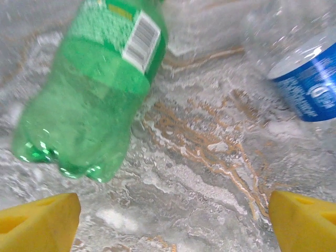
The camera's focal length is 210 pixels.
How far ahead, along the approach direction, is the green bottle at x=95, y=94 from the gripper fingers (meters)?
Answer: approximately 0.036m
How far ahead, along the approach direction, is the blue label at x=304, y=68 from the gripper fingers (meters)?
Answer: approximately 0.059m
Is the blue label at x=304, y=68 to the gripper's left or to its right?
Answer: right
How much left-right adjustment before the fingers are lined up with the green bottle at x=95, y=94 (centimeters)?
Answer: left 4.2cm
